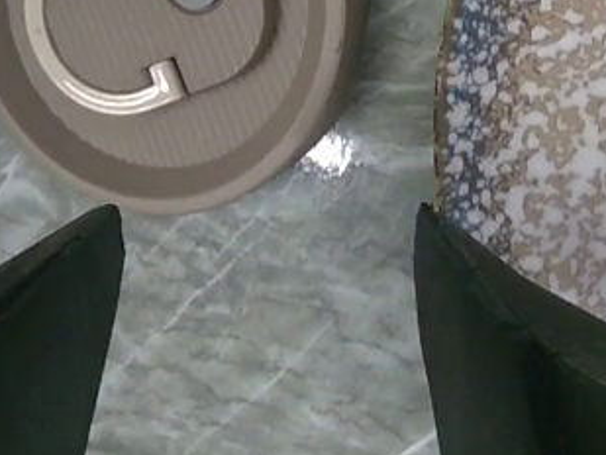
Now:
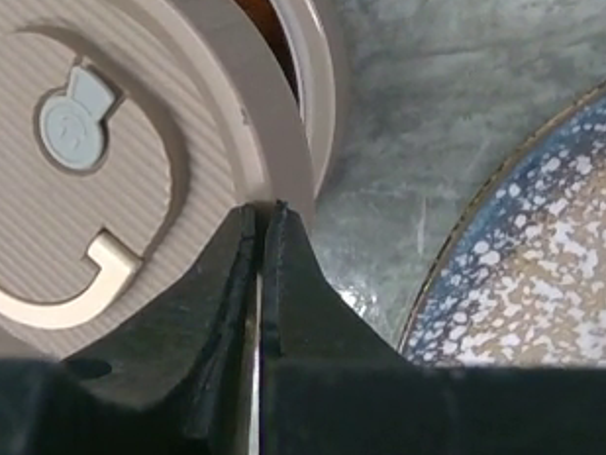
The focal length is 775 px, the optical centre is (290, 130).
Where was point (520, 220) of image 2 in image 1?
out of view
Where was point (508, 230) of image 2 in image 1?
out of view
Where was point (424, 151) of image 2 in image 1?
out of view
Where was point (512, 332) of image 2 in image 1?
out of view
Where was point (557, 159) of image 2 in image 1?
out of view
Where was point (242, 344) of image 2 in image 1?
on the gripper
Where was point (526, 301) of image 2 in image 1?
out of view
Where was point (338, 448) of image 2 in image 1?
on the gripper
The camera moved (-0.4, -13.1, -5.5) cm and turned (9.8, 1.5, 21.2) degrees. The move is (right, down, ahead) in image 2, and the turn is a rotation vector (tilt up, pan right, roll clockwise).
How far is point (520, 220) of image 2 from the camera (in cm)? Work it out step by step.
In image 1: out of view, so can't triangulate
Estimated depth ≈ 20.8 cm
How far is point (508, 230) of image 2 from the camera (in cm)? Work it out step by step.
In image 1: out of view, so can't triangulate
Estimated depth ≈ 20.9 cm
